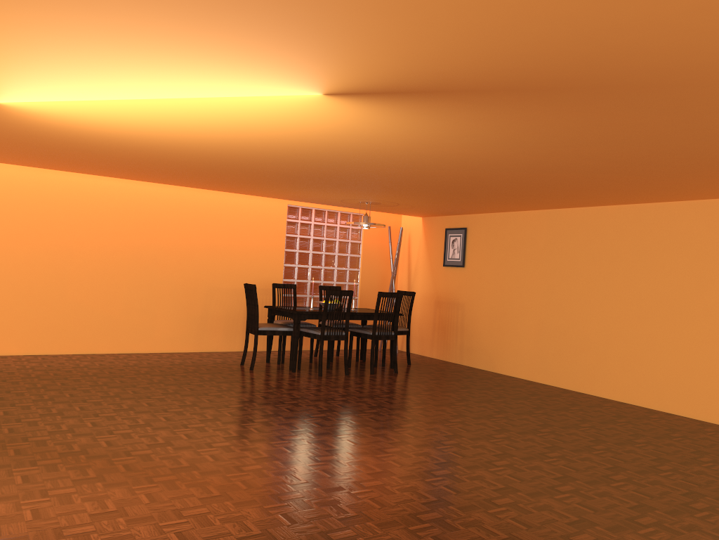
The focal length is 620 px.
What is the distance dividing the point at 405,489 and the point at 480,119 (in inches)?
68.1

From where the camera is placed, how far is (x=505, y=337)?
21.5ft

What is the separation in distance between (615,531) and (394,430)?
5.28 feet

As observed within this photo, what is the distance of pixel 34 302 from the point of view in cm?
588

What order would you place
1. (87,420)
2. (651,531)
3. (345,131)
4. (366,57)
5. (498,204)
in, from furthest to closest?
(498,204) → (87,420) → (345,131) → (651,531) → (366,57)

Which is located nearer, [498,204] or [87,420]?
[87,420]

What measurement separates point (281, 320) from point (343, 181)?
2004 mm

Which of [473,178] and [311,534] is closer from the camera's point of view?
[311,534]

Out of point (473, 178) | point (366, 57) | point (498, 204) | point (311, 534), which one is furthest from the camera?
point (498, 204)

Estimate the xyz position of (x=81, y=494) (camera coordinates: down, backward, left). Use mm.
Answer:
(915, -2540, 1133)

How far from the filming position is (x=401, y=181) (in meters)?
4.92

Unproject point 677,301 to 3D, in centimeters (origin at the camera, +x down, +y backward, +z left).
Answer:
(25, -502, -256)

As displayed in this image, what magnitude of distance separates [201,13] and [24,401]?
3232 mm

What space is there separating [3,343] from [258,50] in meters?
4.88

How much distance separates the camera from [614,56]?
6.53 feet

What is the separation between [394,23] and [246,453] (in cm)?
228

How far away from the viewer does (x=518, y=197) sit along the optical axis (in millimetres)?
5465

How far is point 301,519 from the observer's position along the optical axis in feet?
7.97

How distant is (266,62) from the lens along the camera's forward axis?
2.27 m

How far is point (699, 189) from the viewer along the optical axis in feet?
14.5

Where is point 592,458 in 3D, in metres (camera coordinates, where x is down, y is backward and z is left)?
(1.07, -3.55, -1.33)

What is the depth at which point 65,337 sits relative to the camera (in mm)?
6041

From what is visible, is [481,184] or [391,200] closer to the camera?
[481,184]
